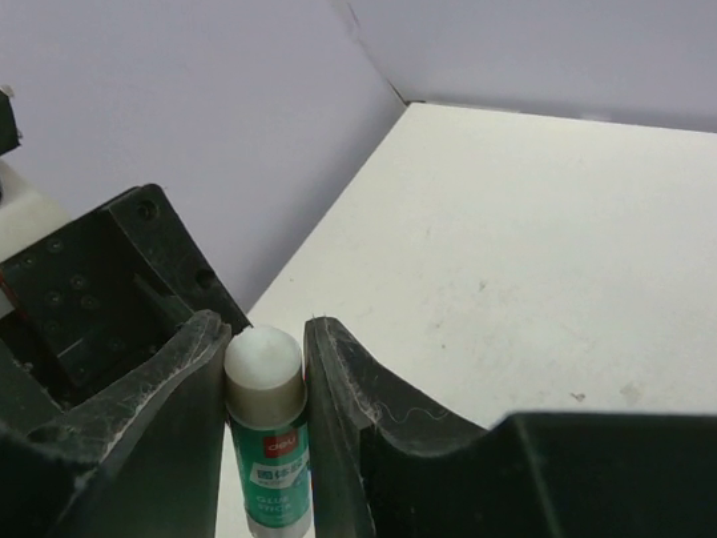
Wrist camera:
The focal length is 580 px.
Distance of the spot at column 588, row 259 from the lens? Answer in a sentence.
From where the picture was taken, the spot at column 588, row 259 is about 0.571 m away.
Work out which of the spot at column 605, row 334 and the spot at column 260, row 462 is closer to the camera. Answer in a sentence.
When the spot at column 605, row 334 and the spot at column 260, row 462 are compared by distance to the camera, the closer is the spot at column 260, row 462.
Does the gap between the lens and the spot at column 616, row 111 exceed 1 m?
no
